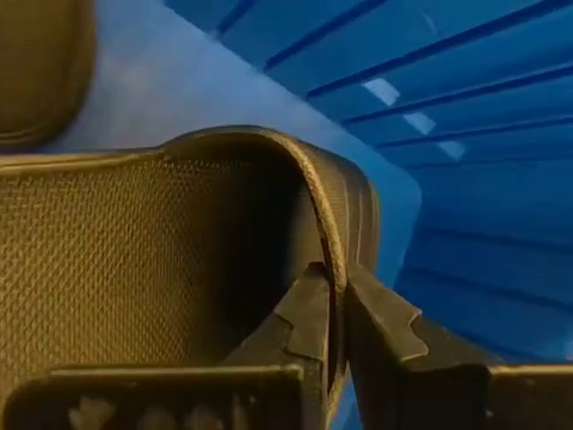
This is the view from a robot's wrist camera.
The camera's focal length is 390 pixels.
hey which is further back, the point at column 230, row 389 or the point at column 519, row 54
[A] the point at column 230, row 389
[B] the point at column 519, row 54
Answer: [B] the point at column 519, row 54
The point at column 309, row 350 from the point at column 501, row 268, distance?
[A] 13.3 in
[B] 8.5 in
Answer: [B] 8.5 in
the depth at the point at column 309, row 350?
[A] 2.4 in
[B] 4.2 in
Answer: [A] 2.4 in
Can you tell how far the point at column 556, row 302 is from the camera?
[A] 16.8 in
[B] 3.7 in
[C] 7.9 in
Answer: [C] 7.9 in
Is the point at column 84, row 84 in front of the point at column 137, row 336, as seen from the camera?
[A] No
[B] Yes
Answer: [A] No
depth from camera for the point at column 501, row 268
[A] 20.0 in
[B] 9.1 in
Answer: [B] 9.1 in
